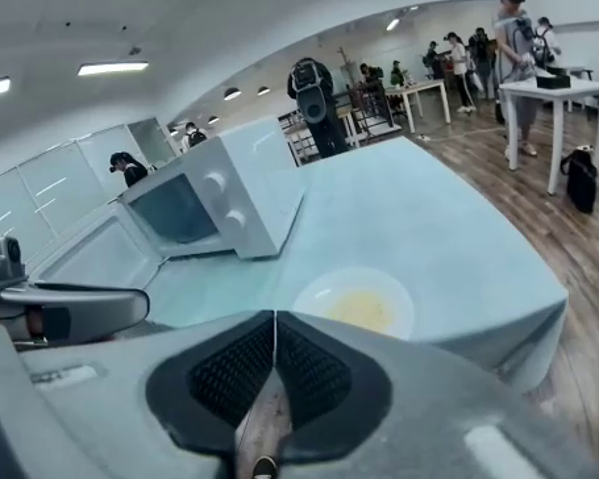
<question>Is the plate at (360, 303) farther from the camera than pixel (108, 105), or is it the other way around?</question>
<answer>pixel (108, 105)</answer>
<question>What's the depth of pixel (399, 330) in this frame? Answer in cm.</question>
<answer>20.7 centimeters</answer>
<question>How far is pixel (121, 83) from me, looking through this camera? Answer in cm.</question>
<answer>214.6 centimeters</answer>
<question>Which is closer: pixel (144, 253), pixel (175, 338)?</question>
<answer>pixel (175, 338)</answer>
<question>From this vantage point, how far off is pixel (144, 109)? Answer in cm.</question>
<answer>274.9 centimeters</answer>
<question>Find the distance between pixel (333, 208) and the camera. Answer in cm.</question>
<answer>47.2 centimeters</answer>
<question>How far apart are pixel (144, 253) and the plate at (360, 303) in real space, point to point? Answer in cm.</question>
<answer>56.6 centimeters</answer>
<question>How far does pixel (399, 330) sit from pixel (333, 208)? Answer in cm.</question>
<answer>32.0 centimeters</answer>
